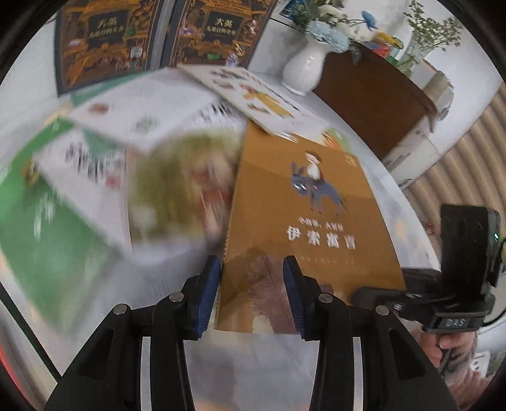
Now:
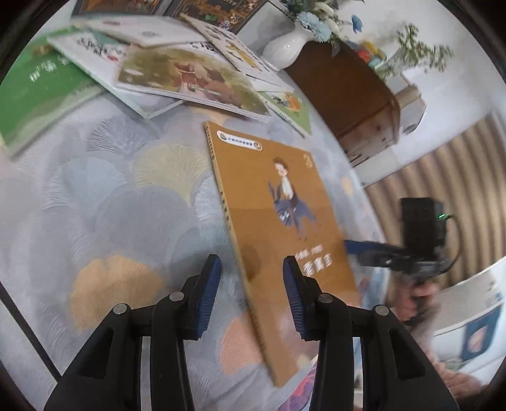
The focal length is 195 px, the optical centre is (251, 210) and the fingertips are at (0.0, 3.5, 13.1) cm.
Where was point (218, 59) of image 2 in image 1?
[239, 131]
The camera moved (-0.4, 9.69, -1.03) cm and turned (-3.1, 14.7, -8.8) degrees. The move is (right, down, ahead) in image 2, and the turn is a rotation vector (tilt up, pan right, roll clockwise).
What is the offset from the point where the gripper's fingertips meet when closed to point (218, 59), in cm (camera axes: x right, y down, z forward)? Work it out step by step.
Match in image 1: (239, 131)
Lens distortion: too large to triangulate
Depth ≈ 20.4 cm
Right of the camera ≈ -4.5 cm
Down from the camera ≈ -20.6 cm
From the fingertips = (right, down, depth) − fingertips = (-4.5, -20.6, 20.4) − (0.0, 3.5, 13.1) = (-4.5, -24.1, 7.3) cm
Would the fingertips close on that exact spot? no
